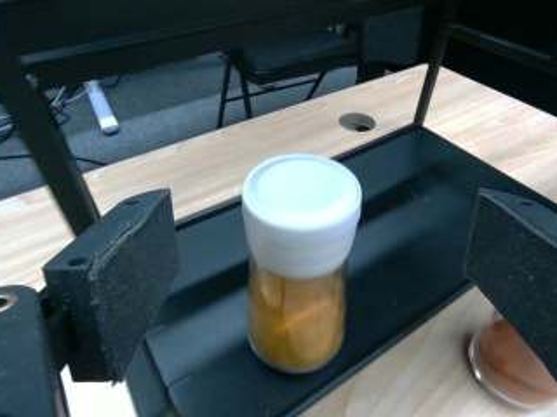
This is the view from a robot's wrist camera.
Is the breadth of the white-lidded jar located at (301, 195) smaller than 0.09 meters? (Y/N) Y
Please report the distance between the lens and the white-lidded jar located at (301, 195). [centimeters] The camera is 17.4 centimeters from the white-lidded jar located at (301, 195).
